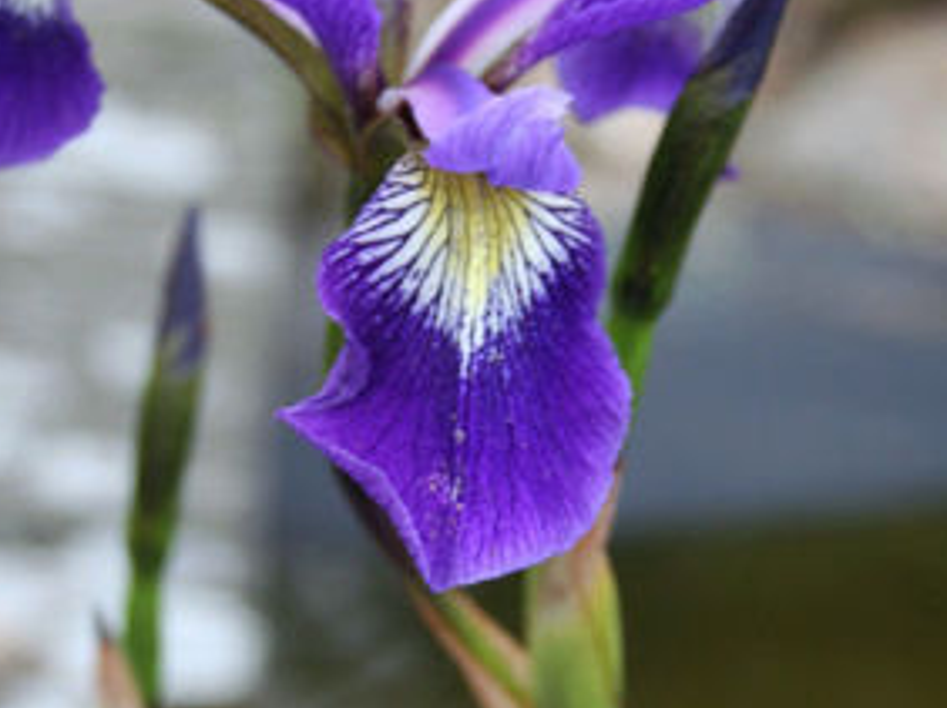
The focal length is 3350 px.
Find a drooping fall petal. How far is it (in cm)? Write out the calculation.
Location: (471, 370)
Edge pixels: (448, 172), (495, 575)
Size in the image = sqrt((495 - 448)^2 + (575 - 172)^2) = 406 px
True size: about 3.6 cm
Distance = focal length * true size / size in the image = 3350 * 3.6 / 406 = 29.7 cm
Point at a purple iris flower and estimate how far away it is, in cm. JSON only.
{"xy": [485, 145], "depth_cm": 29.9}
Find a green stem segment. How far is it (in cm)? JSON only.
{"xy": [166, 454], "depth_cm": 35.0}
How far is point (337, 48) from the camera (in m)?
0.317
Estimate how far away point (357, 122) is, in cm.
32.3
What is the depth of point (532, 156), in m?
0.301
